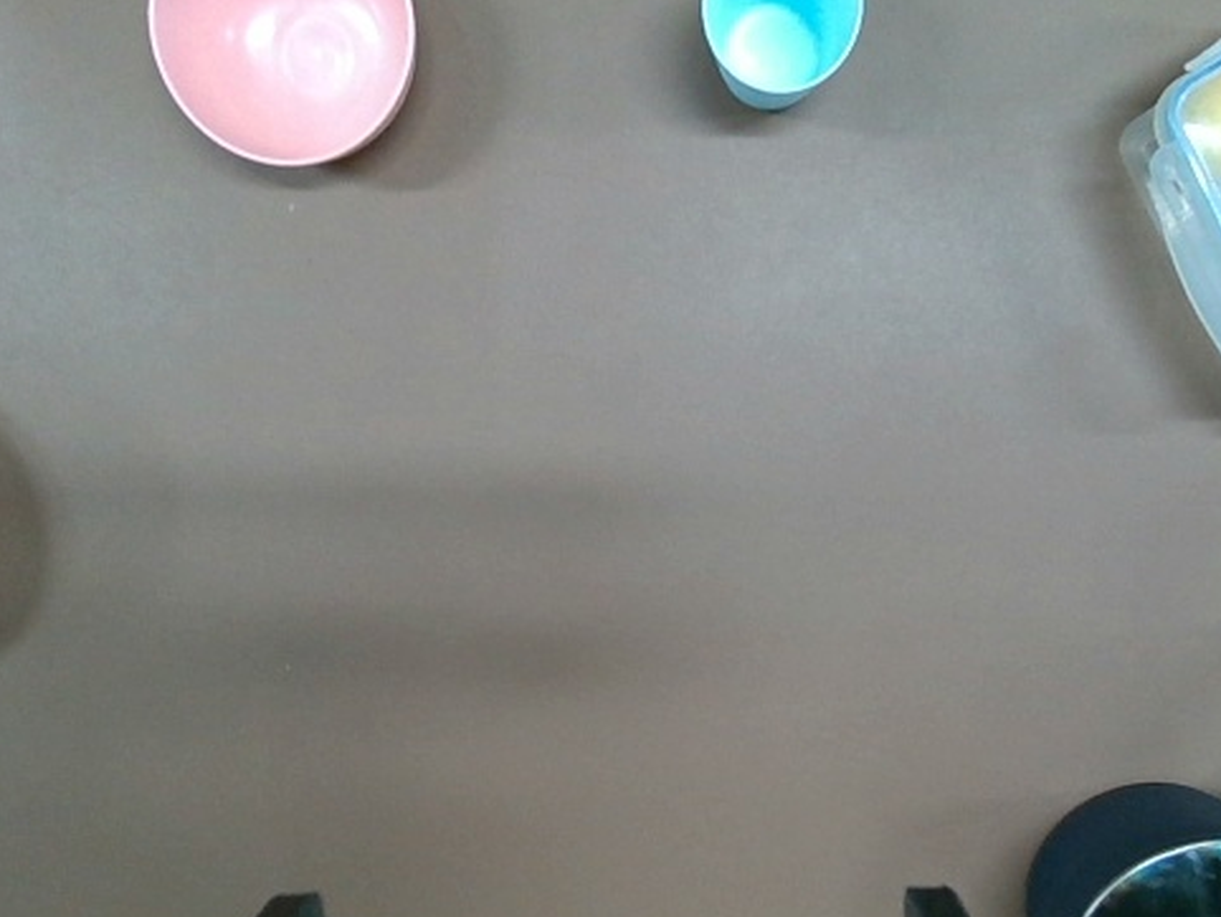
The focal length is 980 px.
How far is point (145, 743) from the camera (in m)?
0.62
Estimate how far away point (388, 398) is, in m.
0.58
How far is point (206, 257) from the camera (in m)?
0.57
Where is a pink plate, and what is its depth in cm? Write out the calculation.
Position in the image: (282, 34)
Edge pixels: (155, 50), (414, 50)
Size in pixels = 414 - 155 = 259 px
Real size ≈ 13.5 cm
Depth = focal length * real size / size in pixels = 980 * 13.5 / 259 = 51.1 cm
